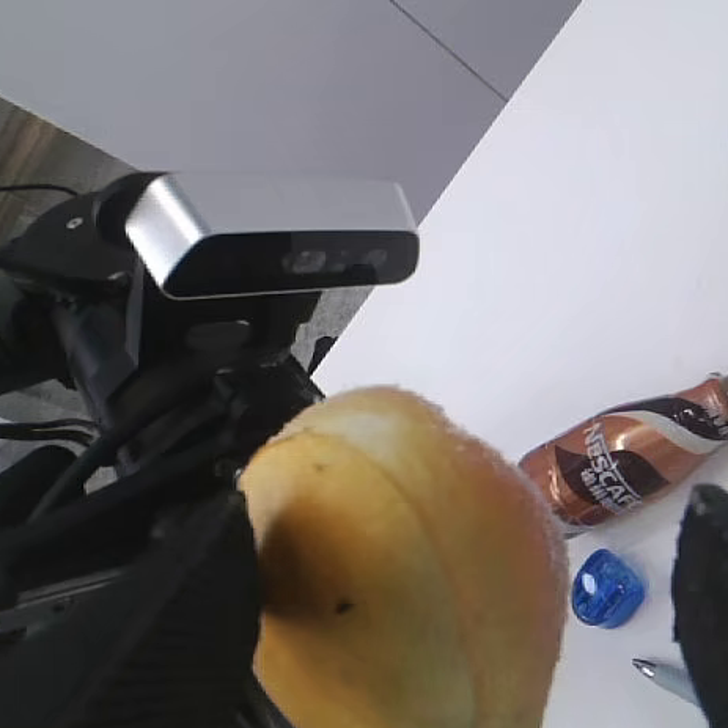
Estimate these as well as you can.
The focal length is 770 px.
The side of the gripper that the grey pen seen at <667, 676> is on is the right.
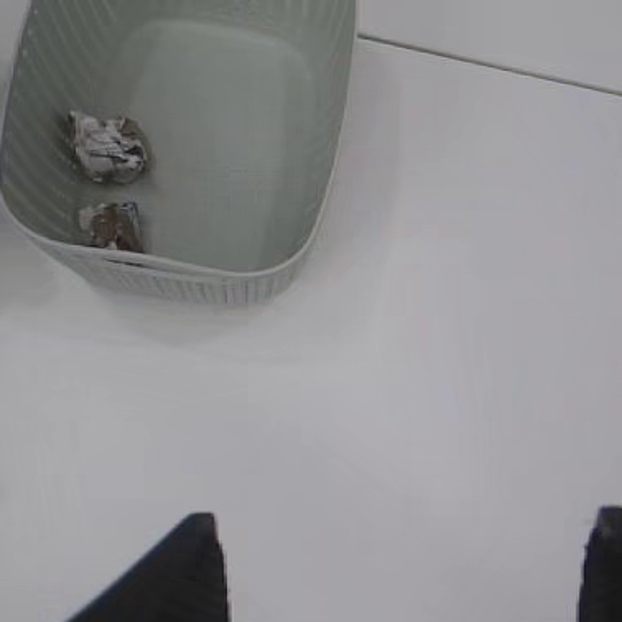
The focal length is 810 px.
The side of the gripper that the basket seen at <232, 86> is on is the left.
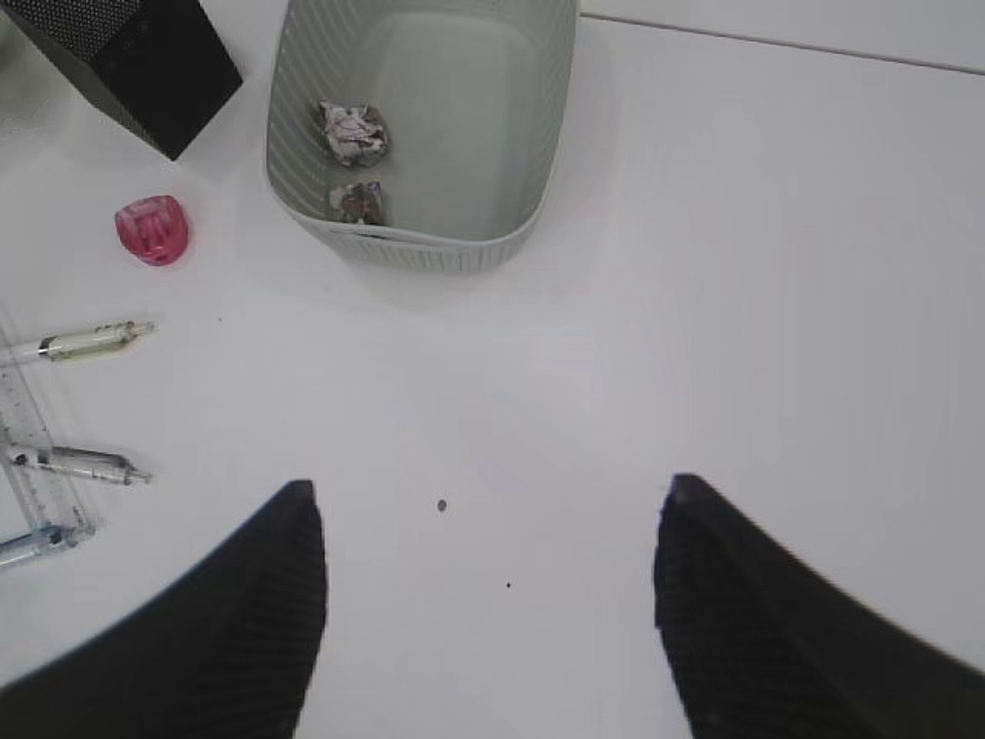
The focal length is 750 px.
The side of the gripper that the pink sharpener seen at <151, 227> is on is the left.
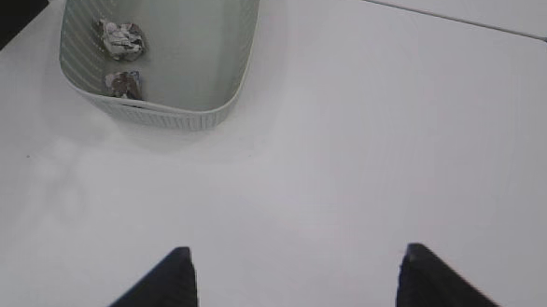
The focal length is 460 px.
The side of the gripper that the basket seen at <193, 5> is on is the left.
